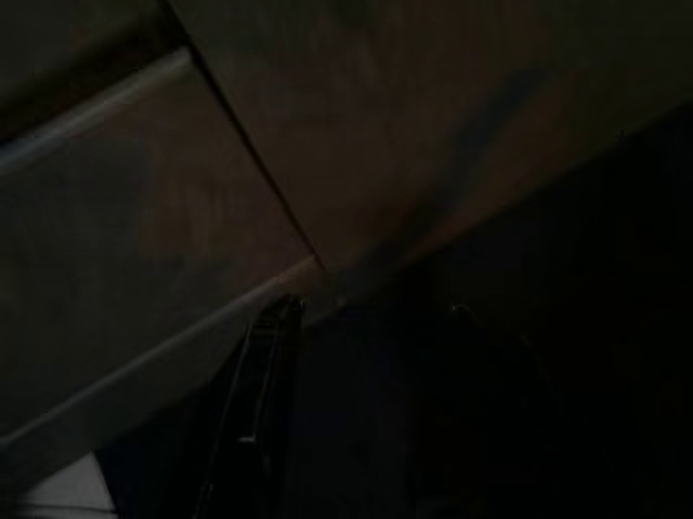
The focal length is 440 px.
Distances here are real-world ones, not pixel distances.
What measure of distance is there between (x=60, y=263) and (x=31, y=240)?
2.6cm

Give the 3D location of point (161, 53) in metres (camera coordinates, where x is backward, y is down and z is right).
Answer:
(-0.151, -0.071, -0.065)

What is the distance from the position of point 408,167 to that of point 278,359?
281mm

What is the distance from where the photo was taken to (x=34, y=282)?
214 mm

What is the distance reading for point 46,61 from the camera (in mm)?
130

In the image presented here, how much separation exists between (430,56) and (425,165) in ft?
0.433

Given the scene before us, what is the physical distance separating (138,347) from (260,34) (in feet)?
0.971

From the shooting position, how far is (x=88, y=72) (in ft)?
0.463

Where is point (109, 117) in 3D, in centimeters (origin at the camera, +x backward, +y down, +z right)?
(-15.7, -5.1, -8.6)

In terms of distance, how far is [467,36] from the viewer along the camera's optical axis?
23.1 centimetres

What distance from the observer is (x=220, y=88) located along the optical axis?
0.565ft

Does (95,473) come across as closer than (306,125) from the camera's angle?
No

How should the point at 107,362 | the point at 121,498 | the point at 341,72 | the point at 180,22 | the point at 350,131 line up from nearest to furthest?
the point at 180,22 → the point at 341,72 → the point at 350,131 → the point at 107,362 → the point at 121,498

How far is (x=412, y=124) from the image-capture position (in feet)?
0.935

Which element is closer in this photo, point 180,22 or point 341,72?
point 180,22

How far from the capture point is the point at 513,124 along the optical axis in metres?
0.382

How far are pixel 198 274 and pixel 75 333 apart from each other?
85 millimetres

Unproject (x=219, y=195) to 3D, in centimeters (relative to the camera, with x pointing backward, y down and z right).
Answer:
(-23.6, -3.5, -7.0)

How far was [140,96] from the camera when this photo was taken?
15.7 cm

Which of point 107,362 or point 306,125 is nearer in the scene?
point 306,125

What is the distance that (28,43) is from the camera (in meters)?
0.123

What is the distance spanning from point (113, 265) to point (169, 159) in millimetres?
83

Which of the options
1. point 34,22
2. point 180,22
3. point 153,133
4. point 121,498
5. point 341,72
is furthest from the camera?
point 121,498
